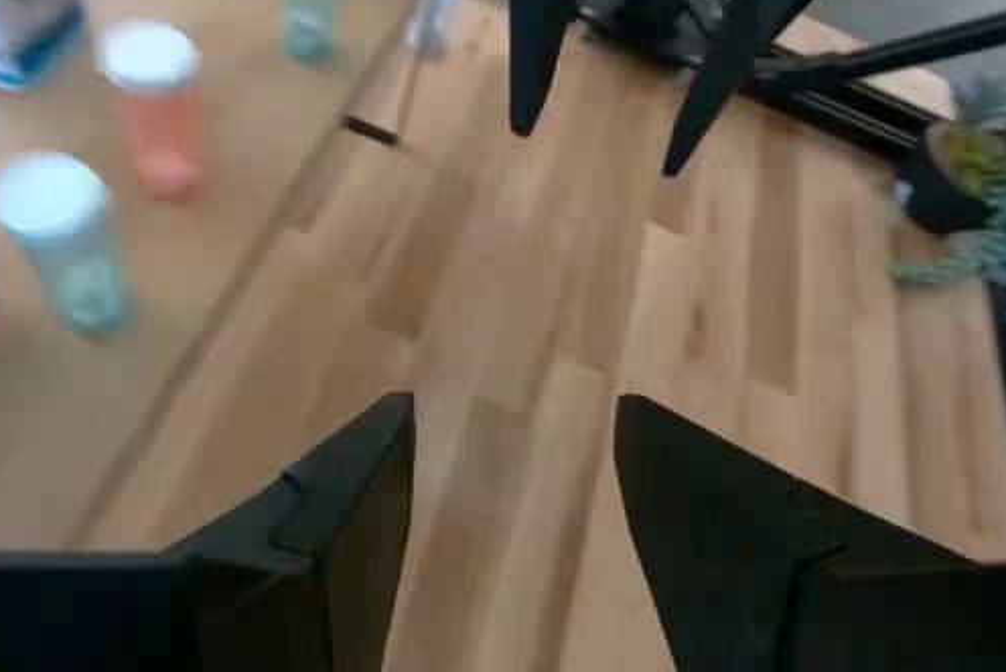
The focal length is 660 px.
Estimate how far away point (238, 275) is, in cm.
24.4
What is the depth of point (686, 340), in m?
0.466
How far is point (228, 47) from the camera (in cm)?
29.4
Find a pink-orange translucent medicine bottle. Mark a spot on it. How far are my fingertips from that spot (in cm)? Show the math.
Where the fingertips would meet: pixel (527, 426), depth ≈ 11.0 cm
Pink-orange translucent medicine bottle: pixel (149, 59), depth ≈ 20.2 cm
Forward = object depth − fingertip depth = 20.2 − 11.0 = 9.2 cm
Right of the fingertips ≈ -10.9 cm
Down from the fingertips ≈ -9.7 cm
Straight-line distance = √(forward² + right² + down²) = √(9.2² + (-10.9)² + (-9.7)²) = 17.2 cm
